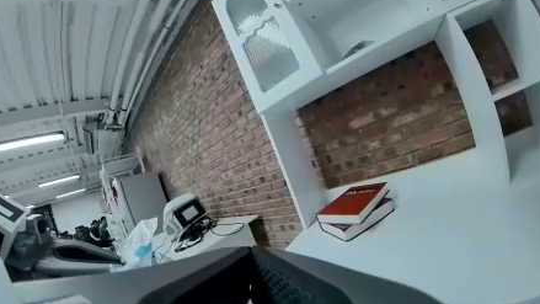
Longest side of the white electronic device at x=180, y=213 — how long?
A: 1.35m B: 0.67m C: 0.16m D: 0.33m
D
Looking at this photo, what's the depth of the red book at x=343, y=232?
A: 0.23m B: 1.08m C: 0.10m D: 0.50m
D
